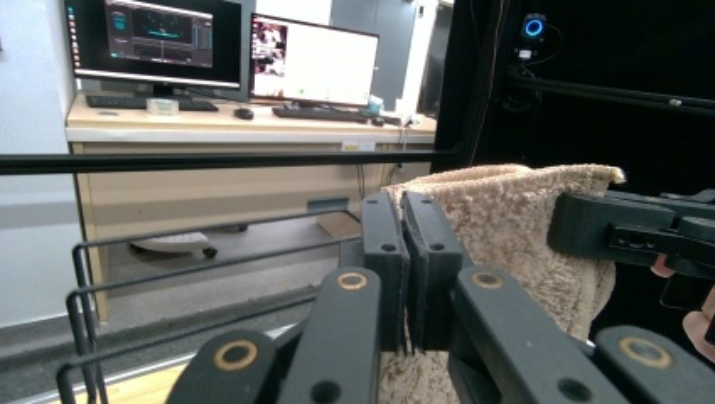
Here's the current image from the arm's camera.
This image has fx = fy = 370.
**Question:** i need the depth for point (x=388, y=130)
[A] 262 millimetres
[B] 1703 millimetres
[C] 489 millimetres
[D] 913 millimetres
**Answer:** B

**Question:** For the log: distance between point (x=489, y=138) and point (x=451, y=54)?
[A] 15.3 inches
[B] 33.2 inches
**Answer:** A

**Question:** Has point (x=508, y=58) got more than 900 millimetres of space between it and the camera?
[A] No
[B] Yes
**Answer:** B

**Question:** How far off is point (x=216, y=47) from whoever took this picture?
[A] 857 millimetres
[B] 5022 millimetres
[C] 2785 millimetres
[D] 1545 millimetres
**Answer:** D

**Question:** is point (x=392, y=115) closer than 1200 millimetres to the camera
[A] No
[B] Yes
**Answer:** A

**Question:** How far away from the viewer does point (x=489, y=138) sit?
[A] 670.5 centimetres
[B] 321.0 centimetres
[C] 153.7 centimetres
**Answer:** C

